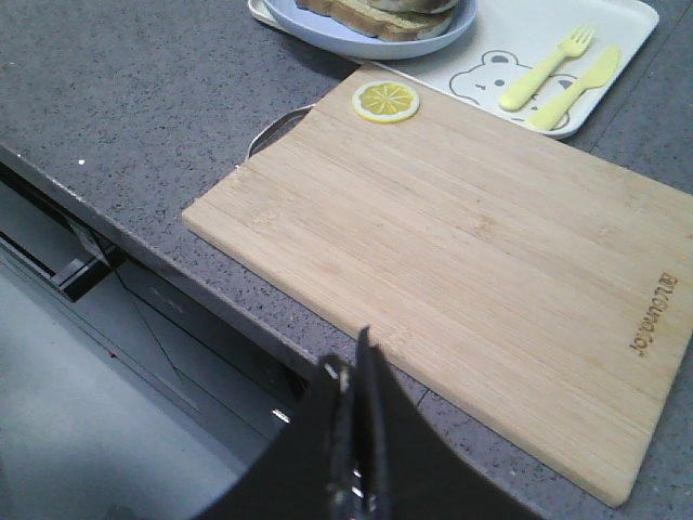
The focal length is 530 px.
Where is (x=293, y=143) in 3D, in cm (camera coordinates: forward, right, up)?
(43.5, -4.0, 8.5)

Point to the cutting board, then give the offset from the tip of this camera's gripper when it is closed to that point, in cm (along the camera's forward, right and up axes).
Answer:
(467, 261), offset (24.5, 8.1, 2.2)

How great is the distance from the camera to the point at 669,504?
28.5 cm

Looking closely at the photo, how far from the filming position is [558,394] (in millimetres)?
305

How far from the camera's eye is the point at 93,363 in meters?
1.217

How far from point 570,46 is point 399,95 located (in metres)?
0.197

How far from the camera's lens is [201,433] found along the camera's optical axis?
3.663 feet

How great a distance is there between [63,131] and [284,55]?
0.714 ft

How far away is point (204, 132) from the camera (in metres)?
0.469

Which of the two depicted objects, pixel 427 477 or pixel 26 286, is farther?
pixel 26 286

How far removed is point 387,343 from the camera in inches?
12.82

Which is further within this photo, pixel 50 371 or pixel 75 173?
pixel 50 371

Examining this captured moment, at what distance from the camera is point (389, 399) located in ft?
0.298

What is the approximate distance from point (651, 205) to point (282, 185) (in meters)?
0.271

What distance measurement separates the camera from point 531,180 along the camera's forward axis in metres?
0.407

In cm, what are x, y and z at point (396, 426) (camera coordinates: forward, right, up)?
(8.2, 0.8, -2.8)

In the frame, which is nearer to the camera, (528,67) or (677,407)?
(677,407)

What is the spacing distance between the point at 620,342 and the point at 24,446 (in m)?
1.195
